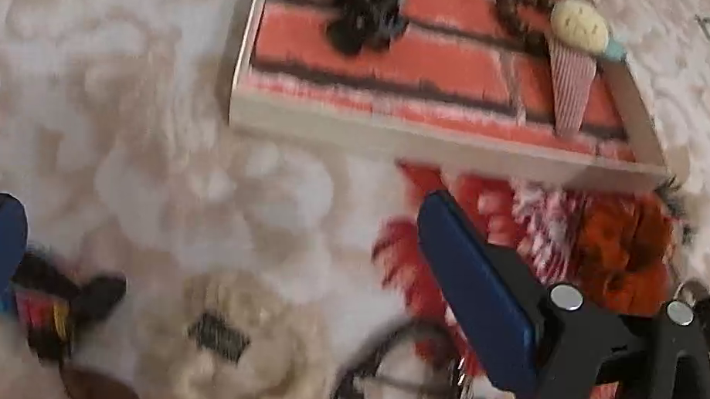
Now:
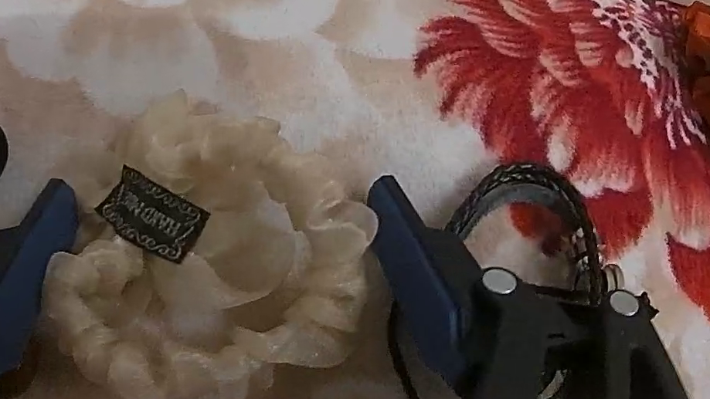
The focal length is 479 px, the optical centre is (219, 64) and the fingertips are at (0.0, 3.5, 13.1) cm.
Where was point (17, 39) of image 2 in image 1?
[126, 217]
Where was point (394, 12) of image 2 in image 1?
[366, 212]
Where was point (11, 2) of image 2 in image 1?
[117, 186]
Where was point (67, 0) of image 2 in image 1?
[157, 190]
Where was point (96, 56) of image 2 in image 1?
[178, 234]
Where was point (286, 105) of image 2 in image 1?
[291, 272]
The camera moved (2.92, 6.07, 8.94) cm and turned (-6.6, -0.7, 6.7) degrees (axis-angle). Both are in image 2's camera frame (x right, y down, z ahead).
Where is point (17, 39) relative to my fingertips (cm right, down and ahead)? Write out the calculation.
In image 1: (126, 217)
Lens distortion: small
Without the rotation = (126, 217) rotated by (6.6, 0.7, -6.7) degrees = (149, 167)
Shift in x = 149 - 17 = 132 px
Pixels from centre = 149 - 219 = -70 px
Depth = (focal length * move right - pixels from centre * move ahead) / shift = (479 * 2.92 - (-70) * 8.94) / 132 = (1398.68 - (-625.8)) / 132 = 2024.48 / 132 = 15.3 cm
Right of the camera ~ -6.9 cm
Down from the camera ~ -0.8 cm
From the fingertips = (right, down, depth) - fingertips = (-6.9, -0.8, 15.3) - (0.0, 3.5, 13.1) = (-6.9, -4.3, 2.2) cm
Would the fingertips close on that exact spot? no
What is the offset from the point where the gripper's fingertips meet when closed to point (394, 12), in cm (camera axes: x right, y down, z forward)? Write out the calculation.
In image 1: (366, 212)
Lens distortion: too large to triangulate
Depth by eye ~ 15.9 cm
Right of the camera ~ 6.1 cm
Down from the camera ~ -1.8 cm
From the fingertips = (right, down, depth) - fingertips = (6.1, -1.8, 15.9) - (0.0, 3.5, 13.1) = (6.1, -5.3, 2.8) cm
Would the fingertips close on that exact spot? no
